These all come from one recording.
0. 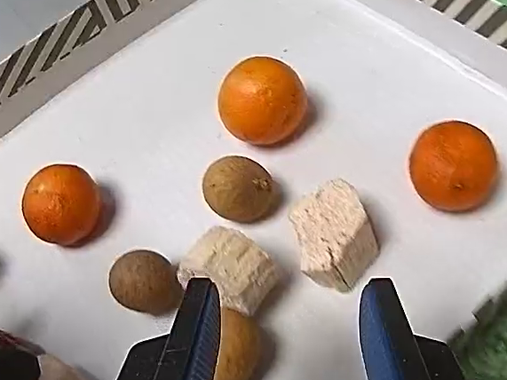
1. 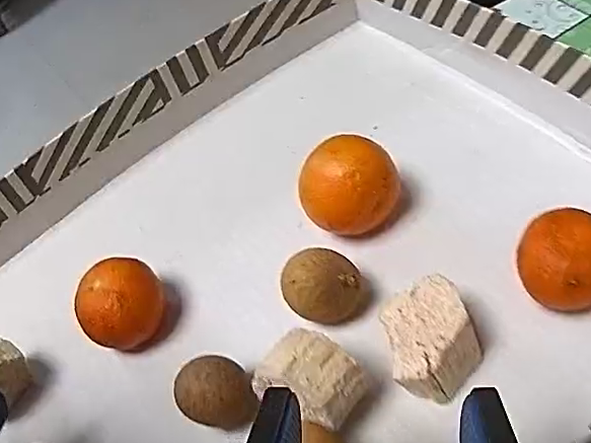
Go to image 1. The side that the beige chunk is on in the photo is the right.
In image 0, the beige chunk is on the right.
